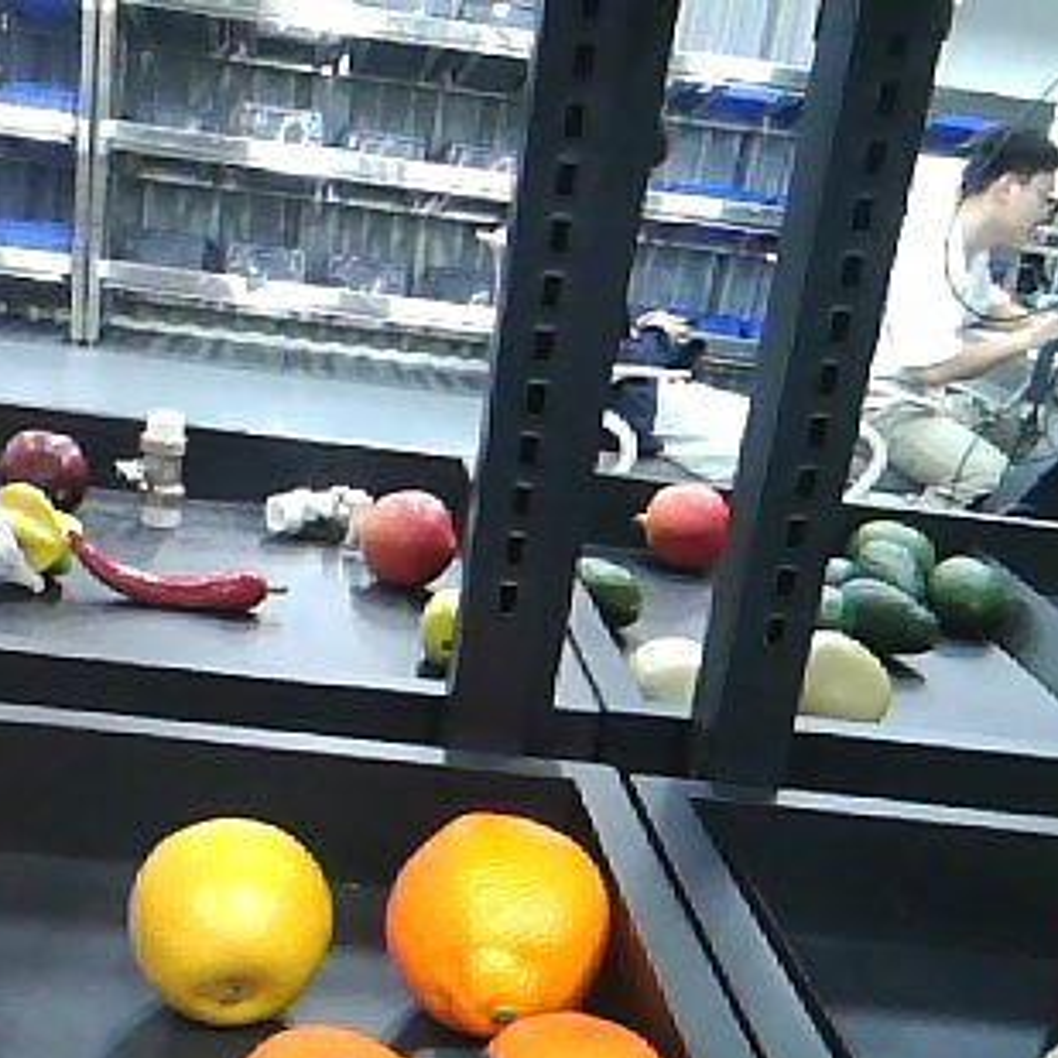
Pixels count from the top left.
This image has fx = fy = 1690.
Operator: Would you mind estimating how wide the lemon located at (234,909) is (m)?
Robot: About 0.081 meters across.
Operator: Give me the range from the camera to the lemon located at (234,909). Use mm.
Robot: Close to 664 millimeters.
